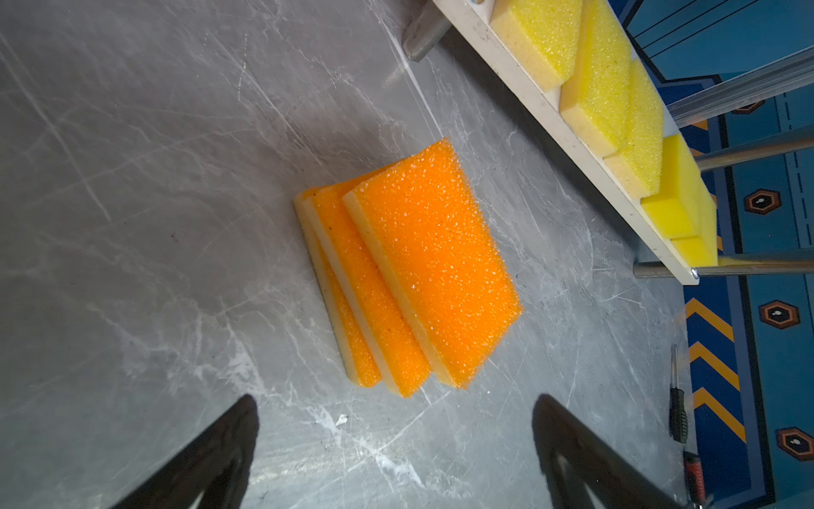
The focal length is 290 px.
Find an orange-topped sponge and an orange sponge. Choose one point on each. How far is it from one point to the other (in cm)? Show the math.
Orange-topped sponge: at (413, 209), depth ≈ 14.8 cm
Orange sponge: at (402, 363), depth ≈ 16.0 cm
Offset across the image ≈ 7.9 cm
Depth offset = 16.0 − 14.8 = 1.2 cm
Distance = √(offset across the image² + depth offset²) = √(7.9² + 1.2²) = 8.0 cm
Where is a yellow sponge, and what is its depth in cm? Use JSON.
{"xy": [595, 96], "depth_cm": 22.3}
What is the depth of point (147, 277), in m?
0.138
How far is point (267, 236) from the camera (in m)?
0.168
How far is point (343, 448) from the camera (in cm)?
18.0
